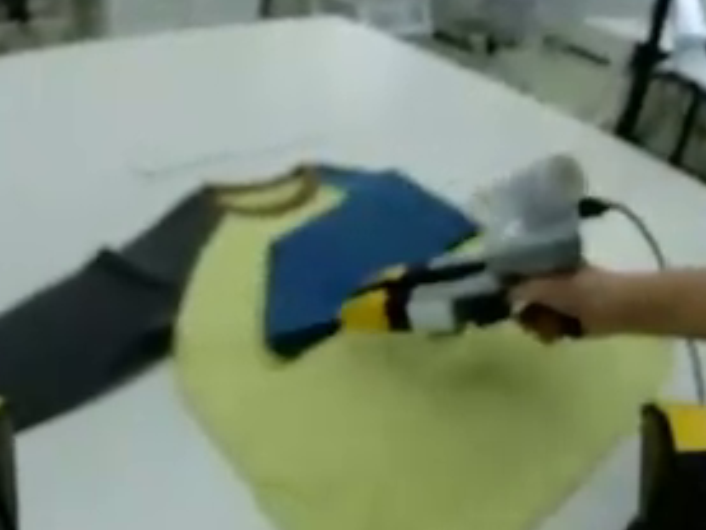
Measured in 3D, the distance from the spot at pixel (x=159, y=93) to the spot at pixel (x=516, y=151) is 559 millimetres.
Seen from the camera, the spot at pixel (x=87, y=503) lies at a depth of 277 millimetres.
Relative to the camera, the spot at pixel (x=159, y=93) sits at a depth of 784 millimetres.
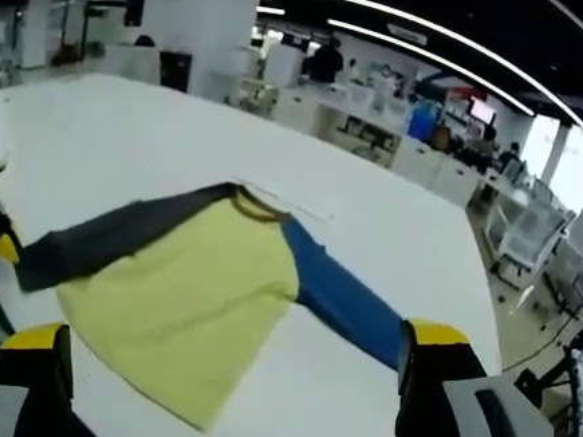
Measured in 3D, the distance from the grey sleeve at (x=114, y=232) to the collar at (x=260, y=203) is 313 millimetres.
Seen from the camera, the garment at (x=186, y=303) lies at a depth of 347 millimetres.
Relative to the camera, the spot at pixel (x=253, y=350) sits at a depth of 324 millimetres.
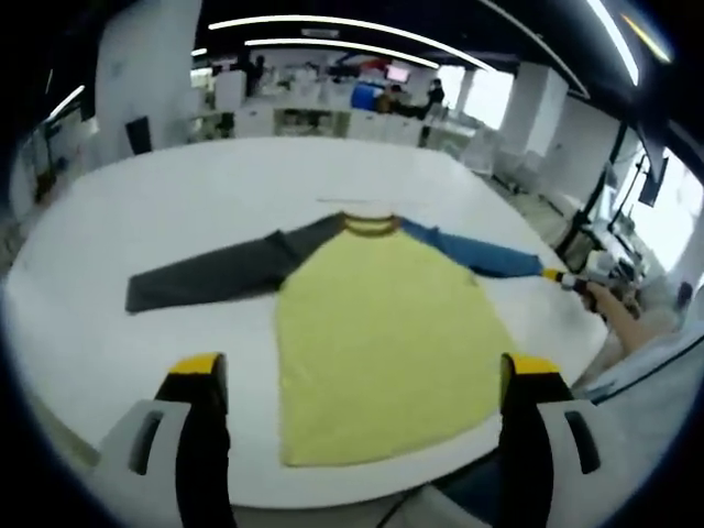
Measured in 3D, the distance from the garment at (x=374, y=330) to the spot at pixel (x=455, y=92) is 7812 millimetres.
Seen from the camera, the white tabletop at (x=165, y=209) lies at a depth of 434 millimetres.
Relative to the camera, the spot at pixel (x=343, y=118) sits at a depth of 2324 millimetres.
